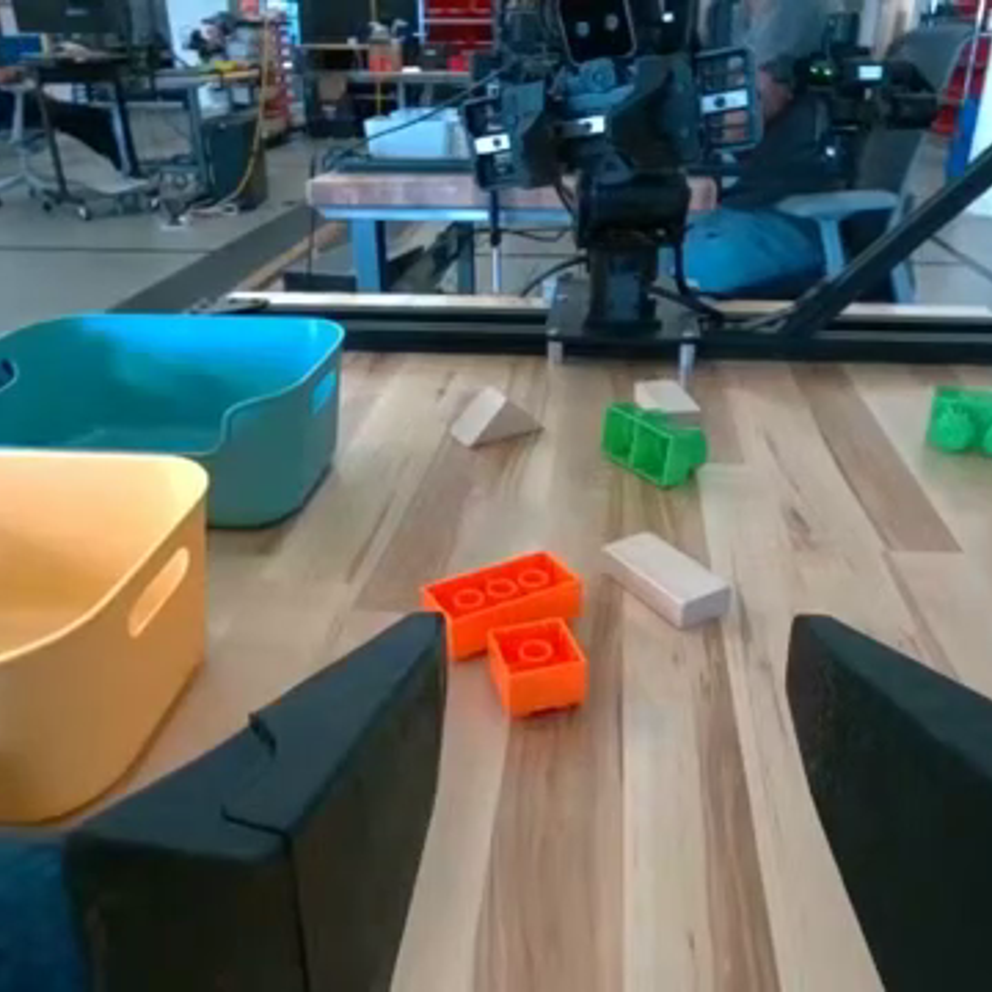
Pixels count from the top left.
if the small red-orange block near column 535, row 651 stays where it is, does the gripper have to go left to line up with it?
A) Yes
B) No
A
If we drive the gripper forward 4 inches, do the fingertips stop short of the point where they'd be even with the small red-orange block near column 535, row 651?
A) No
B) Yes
B
